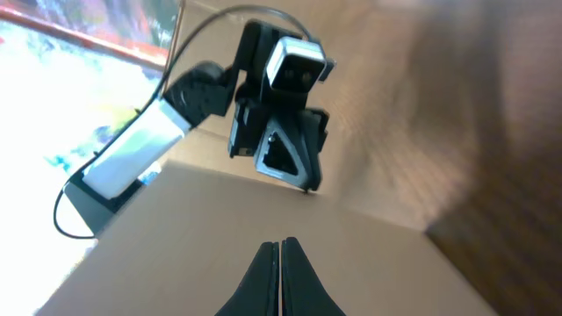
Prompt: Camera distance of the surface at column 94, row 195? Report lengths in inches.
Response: 16.1 in

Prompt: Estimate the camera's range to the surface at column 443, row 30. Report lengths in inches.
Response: 12.6 in

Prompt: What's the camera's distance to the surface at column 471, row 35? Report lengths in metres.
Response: 0.271 m

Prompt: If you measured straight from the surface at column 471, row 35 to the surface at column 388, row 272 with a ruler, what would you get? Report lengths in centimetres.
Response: 24.0 cm

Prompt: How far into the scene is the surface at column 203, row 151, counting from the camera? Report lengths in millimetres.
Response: 1047 mm

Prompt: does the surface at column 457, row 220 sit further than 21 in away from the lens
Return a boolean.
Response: false

